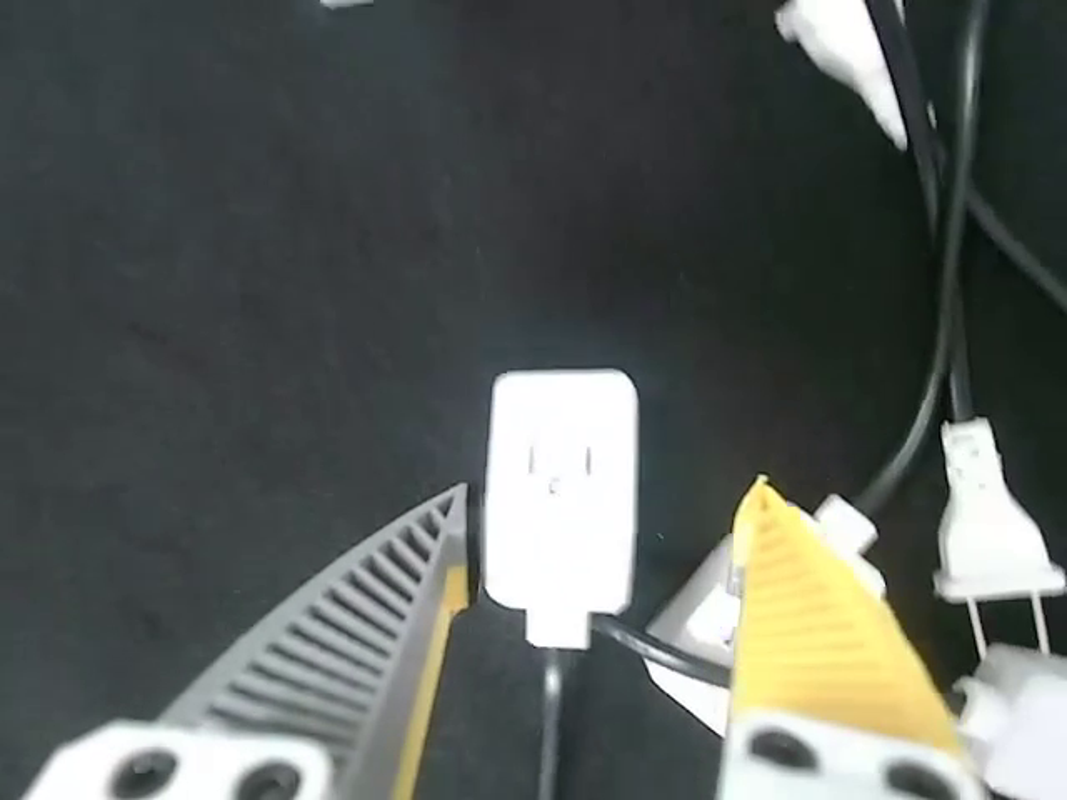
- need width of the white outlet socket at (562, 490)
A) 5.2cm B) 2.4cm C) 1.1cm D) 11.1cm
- B
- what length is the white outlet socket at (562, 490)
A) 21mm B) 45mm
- B
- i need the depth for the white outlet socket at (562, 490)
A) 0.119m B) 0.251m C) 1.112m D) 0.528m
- A
